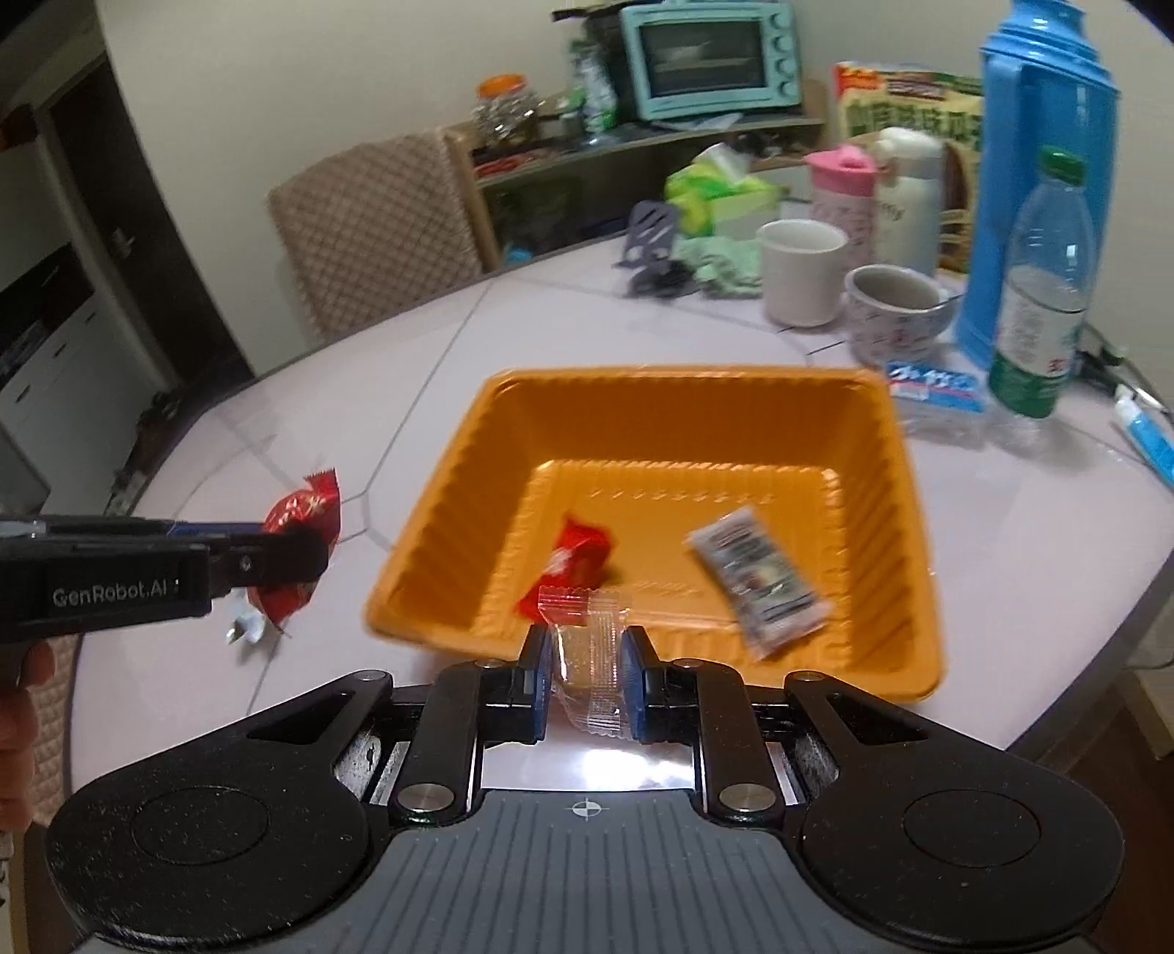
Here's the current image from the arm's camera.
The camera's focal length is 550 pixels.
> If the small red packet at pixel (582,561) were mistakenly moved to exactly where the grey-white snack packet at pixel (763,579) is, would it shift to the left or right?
Right
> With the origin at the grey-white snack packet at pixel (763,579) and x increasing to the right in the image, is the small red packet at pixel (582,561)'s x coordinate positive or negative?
Negative
